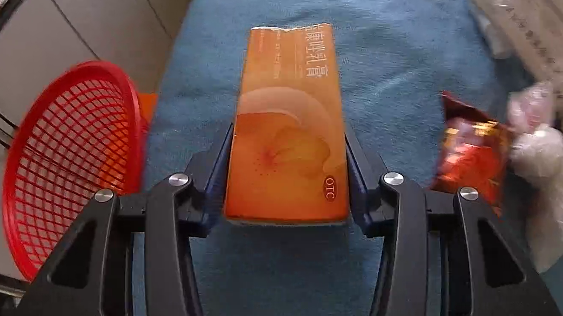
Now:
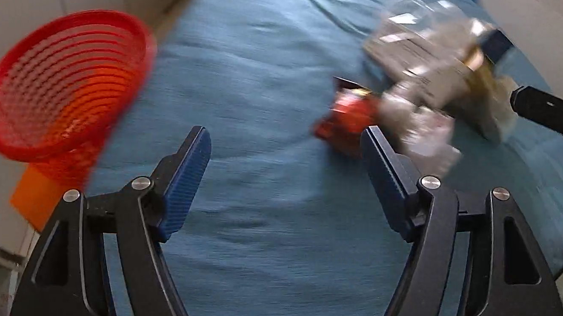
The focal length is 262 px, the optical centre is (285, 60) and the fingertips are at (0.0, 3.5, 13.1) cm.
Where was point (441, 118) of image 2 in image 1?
out of view
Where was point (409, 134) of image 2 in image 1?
[562, 197]
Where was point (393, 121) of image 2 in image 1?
[538, 176]
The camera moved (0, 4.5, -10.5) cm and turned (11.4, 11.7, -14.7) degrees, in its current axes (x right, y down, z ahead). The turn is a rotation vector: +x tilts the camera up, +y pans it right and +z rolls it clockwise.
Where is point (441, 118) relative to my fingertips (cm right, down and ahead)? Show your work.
Same point in image 1: out of view, so can't triangulate
Estimated depth ≈ 16.1 cm
Right of the camera ≈ 11.2 cm
Down from the camera ≈ 4.1 cm
Offset = (right, down, depth) − fingertips = (11.2, 4.1, 16.1) − (0.0, 3.5, 13.1) = (11.2, 0.6, 3.0) cm
Between the fingers? no
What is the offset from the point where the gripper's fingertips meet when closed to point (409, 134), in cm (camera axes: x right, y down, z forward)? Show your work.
Same point in image 1: (562, 197)
Lens distortion: too large to triangulate
Estimated depth ≈ 15.6 cm
Right of the camera ≈ 8.3 cm
Down from the camera ≈ 4.9 cm
Offset = (right, down, depth) − fingertips = (8.3, 4.9, 15.6) − (0.0, 3.5, 13.1) = (8.3, 1.4, 2.5) cm
Between the fingers? no
